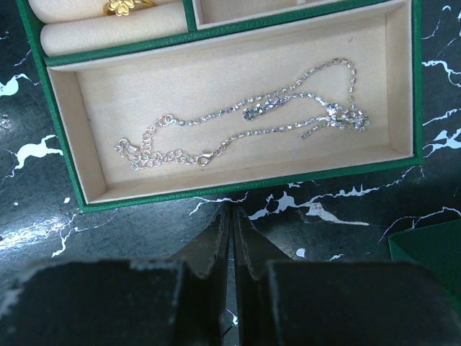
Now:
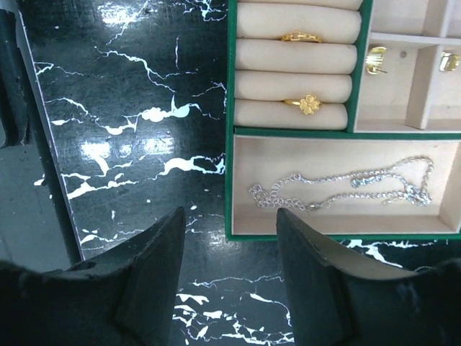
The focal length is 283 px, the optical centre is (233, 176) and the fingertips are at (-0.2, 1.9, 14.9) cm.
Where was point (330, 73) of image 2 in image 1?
out of view
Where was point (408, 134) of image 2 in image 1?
[281, 15]
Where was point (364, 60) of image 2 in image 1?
out of view
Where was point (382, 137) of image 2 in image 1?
[244, 28]
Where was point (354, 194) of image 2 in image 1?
[255, 131]
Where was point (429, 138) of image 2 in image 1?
[315, 14]
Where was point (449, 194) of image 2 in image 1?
[392, 105]
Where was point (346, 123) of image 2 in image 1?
[185, 19]
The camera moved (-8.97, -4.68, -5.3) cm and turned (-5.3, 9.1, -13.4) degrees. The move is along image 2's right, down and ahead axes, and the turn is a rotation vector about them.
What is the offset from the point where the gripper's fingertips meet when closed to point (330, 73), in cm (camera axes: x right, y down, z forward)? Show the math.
Match in image 1: out of view, so can't triangulate
Depth ≈ 15.0 cm
Right of the camera = (x - centre x) * depth / focal length = (330 - 233) * 15.0 / 283 = 5.1 cm
Down from the camera = (y - centre y) * depth / focal length = (73 - 176) * 15.0 / 283 = -5.5 cm
Offset = (right, down, depth) - fingertips = (5.1, -5.5, 15.0) - (-0.2, 1.9, 14.9) = (5.3, -7.4, 0.1) cm
Between the fingers? no
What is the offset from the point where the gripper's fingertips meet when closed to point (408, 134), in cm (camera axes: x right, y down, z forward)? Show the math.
Match in image 1: (281, 15)
Lens distortion: small
Without the rotation = (281, 15) rotated by (5.3, -9.1, 13.4) degrees = (277, -6)
Shift in y = -6 - 134 = -140 px
Pixels from centre = -6 - 176 = -182 px
Depth = (focal length * move down - pixels from centre * move ahead) / shift = (283 * (-4.68) - (-182) * (-5.3)) / (-140) = (-1324.44 - 964.6) / (-140) = -2289.04 / (-140) = 16.4 cm
Right of the camera = (x - centre x) * depth / focal length = (408 - 233) * 16.4 / 283 = 10.1 cm
Down from the camera = (y - centre y) * depth / focal length = (134 - 176) * 16.4 / 283 = -2.4 cm
Offset = (right, down, depth) - fingertips = (10.1, -2.4, 16.4) - (-0.2, 1.9, 14.9) = (10.3, -4.3, 1.5) cm
Between the fingers? no
